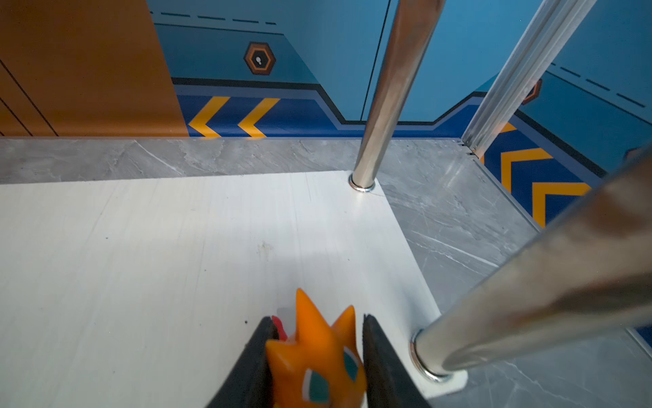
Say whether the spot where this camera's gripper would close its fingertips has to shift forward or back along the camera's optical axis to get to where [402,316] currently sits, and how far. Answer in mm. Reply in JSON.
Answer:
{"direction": "forward", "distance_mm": 75}

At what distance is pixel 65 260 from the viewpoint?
0.557 ft

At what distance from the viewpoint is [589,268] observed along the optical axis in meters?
0.069

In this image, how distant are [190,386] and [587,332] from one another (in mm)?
181

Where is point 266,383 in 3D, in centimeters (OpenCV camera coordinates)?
(-1.7, 5.6, 7.3)

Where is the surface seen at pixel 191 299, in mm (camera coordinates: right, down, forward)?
(-90, 68, 162)

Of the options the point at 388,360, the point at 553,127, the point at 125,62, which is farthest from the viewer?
the point at 553,127

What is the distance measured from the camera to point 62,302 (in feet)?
0.499

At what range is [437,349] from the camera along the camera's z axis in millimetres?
137

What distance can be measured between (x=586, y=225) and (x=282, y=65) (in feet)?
1.258

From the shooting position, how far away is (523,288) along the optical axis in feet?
0.288

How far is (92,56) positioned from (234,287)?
0.381 metres

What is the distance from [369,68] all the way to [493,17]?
20.4 centimetres

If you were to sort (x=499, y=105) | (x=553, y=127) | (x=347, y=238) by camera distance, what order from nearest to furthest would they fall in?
1. (x=347, y=238)
2. (x=553, y=127)
3. (x=499, y=105)

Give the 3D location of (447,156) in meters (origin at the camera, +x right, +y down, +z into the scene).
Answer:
(0.244, -0.071, 0.433)

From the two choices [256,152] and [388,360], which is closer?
[388,360]

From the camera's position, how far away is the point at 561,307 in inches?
3.01

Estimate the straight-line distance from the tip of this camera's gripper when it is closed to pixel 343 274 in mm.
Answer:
95

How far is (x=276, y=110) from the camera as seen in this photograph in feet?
1.352

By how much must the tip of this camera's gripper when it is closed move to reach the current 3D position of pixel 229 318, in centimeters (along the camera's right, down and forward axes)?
(-6.0, 2.7, 6.3)

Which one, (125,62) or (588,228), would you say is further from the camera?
(125,62)

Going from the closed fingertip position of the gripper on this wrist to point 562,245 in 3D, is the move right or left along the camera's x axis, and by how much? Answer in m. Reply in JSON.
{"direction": "right", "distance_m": 0.083}

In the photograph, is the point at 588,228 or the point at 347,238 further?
the point at 347,238

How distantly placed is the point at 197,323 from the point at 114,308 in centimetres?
5.6

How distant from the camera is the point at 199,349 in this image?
14.4cm

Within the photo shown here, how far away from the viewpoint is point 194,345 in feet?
0.476

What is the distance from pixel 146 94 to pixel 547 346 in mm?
495
